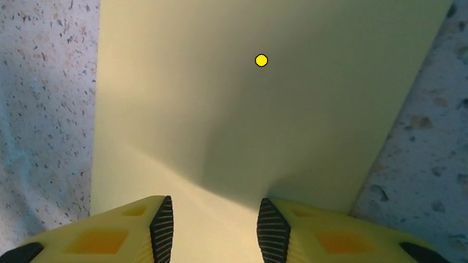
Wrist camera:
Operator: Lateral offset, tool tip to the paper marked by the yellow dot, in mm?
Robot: 11 millimeters right
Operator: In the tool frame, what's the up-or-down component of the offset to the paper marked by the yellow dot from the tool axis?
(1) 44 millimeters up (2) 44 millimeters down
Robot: (1)
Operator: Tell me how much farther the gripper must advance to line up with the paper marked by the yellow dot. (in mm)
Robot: 9 millimeters
